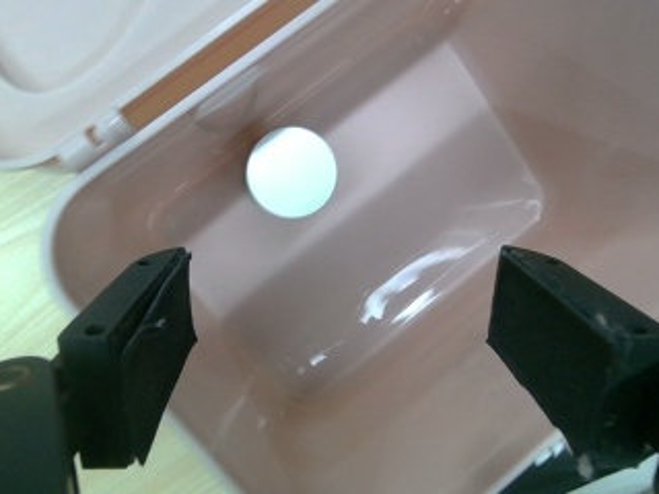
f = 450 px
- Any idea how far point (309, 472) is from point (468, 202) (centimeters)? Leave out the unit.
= 17.5
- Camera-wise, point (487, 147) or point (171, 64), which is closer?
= point (171, 64)
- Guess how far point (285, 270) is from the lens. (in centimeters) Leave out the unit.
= 25.5
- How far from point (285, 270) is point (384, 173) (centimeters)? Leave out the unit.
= 8.0
